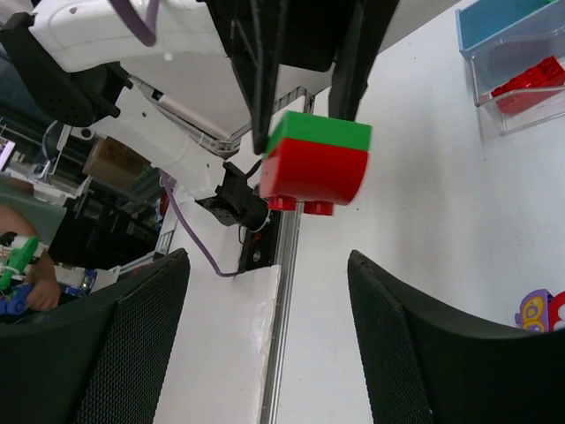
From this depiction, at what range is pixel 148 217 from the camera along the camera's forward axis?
3.32m

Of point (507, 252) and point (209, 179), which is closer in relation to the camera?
point (507, 252)

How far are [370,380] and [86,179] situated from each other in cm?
347.2

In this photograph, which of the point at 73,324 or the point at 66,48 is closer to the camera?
the point at 73,324

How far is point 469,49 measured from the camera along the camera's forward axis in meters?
0.38

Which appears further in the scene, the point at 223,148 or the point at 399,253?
the point at 223,148

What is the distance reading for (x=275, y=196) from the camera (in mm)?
135

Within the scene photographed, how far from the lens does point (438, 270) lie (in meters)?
0.38

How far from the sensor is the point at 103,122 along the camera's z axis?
413mm

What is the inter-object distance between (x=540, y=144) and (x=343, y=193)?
0.34 meters

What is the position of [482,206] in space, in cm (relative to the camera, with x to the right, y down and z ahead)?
(21.7, -1.2, 37.3)

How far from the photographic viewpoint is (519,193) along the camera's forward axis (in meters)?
0.35

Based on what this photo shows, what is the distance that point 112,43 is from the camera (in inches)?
12.39

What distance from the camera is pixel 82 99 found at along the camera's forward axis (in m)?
0.37

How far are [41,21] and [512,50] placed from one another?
471 mm

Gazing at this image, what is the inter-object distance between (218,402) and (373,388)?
0.53m

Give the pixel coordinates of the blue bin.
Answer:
(503, 22)

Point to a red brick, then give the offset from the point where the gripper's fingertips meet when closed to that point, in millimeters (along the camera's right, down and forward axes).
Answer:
(314, 173), offset (18, -32, -27)

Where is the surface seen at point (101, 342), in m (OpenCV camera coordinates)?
(-0.040, 0.028, 0.077)
